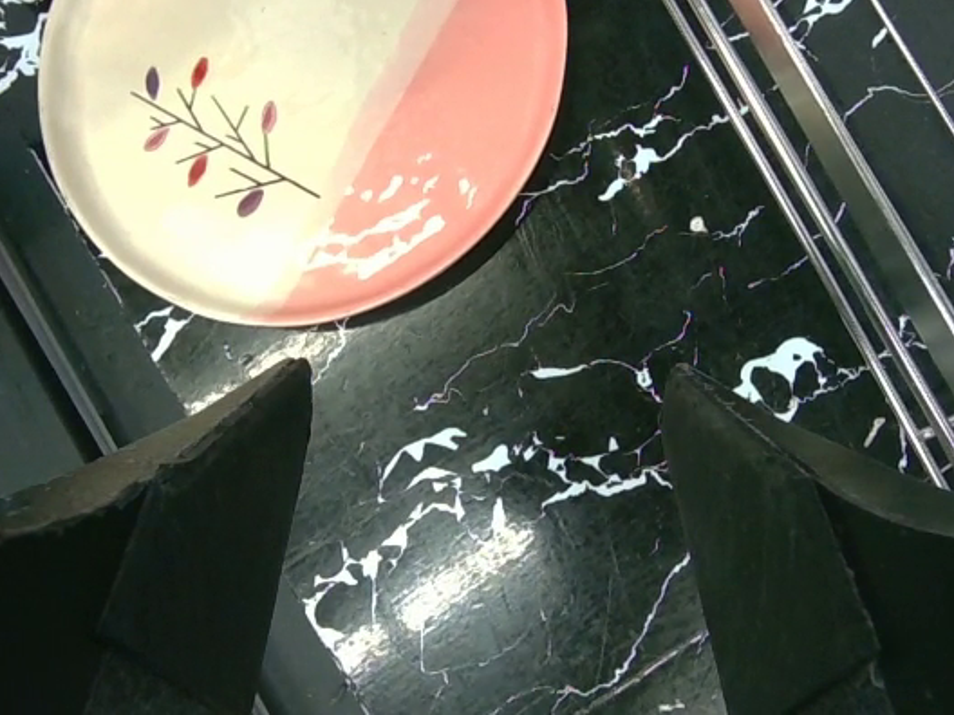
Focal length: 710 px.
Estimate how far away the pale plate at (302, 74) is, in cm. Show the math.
Physical span ≈ 20.6 cm
Edge pixels: (40, 86), (559, 86)
Span in the image = 559 − 40 = 519 px
Depth = focal length × physical span / span in the image = 710 × 20.6 / 519 = 28.2 cm
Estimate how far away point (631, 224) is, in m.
0.26
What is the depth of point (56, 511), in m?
0.07
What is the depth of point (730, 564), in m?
0.11
